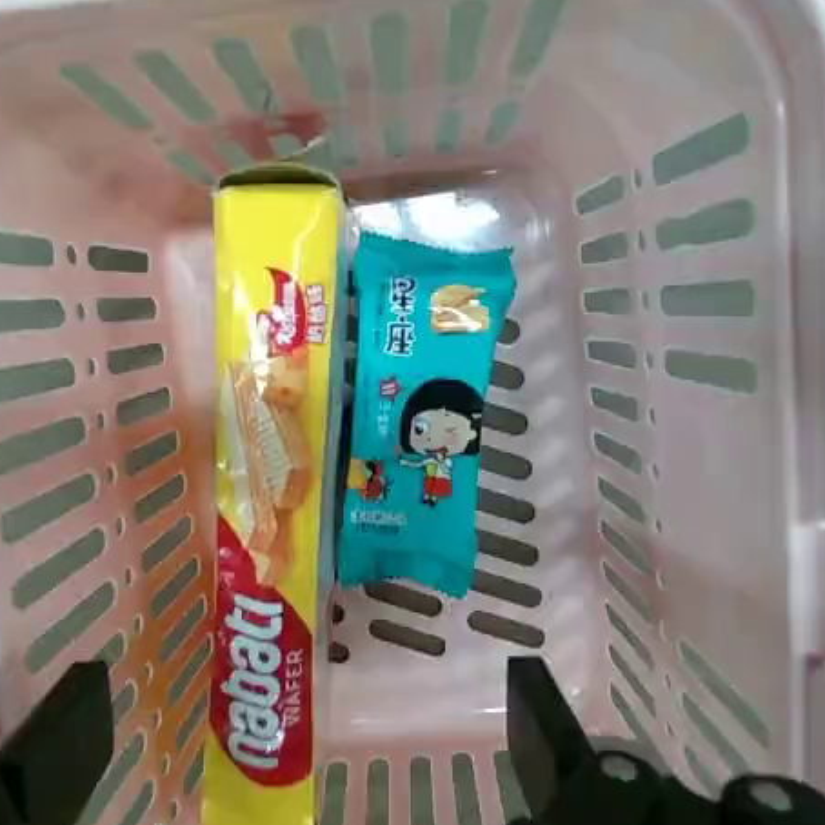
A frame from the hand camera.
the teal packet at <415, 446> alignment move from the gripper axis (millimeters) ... 30 to the right, then 34 up
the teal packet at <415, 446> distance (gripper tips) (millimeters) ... 106
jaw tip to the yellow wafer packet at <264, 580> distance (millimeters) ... 41
